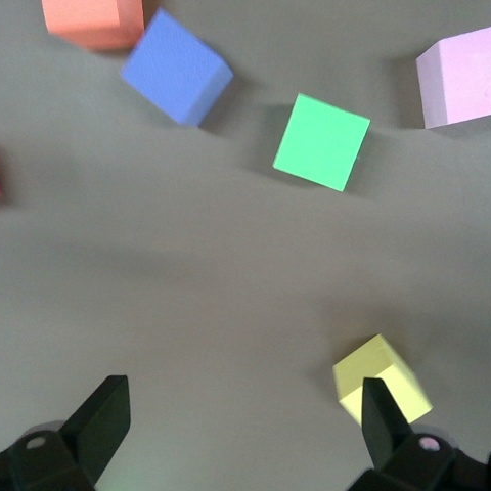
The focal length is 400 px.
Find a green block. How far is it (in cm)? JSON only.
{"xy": [324, 135], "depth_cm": 31.4}
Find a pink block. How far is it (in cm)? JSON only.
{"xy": [473, 72], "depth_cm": 29.8}
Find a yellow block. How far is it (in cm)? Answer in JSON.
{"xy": [374, 360], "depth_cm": 38.3}
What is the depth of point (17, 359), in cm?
45.3
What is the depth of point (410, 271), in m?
0.399
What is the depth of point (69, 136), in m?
0.388
